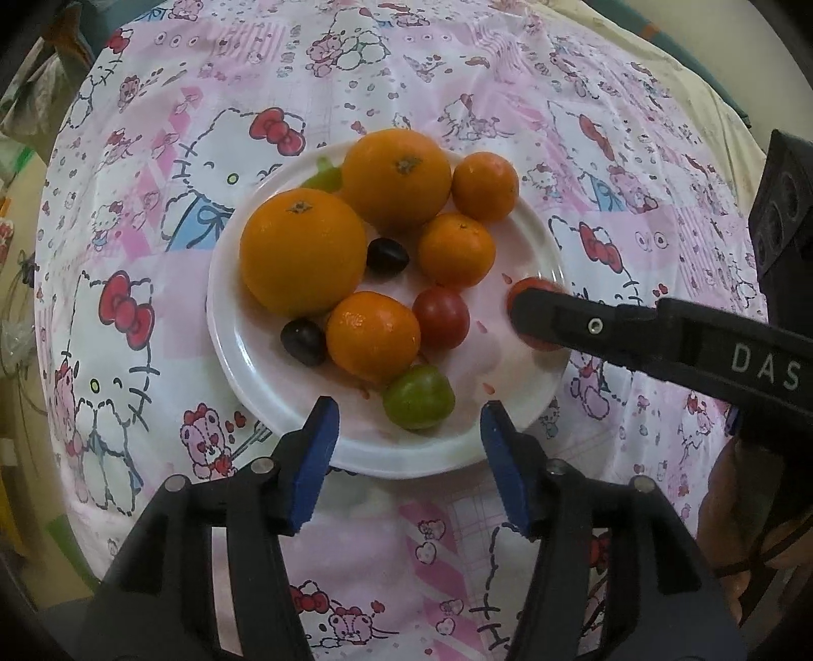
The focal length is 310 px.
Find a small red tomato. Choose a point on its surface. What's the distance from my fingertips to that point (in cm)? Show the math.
Where the fingertips would meet: pixel (407, 408), depth ~ 13.1 cm
Small red tomato: pixel (440, 317), depth ~ 14.9 cm
Ahead = object depth - fingertip depth = 14.9 - 13.1 = 1.8 cm
Right of the fingertips ~ 1.5 cm
Down from the fingertips ~ -3.9 cm
Straight-line distance = sqrt(ahead**2 + right**2 + down**2) = sqrt(1.8**2 + 1.5**2 + (-3.9)**2) = 4.5 cm
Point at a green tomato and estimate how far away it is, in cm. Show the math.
Location: (418, 397)
Edge pixels: (392, 422), (446, 377)
Apparent size = sqrt((446 - 392)**2 + (422 - 377)**2) = 70 px
True size ~ 3.2 cm
Distance = focal length * true size / apparent size = 310 * 3.2 / 70 = 14.2 cm
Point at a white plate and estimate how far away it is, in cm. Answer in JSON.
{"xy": [539, 239], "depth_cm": 18.1}
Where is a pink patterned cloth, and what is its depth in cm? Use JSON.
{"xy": [458, 77], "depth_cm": 23.2}
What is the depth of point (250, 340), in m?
0.136
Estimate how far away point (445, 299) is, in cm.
15.1
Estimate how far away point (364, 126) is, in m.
0.193
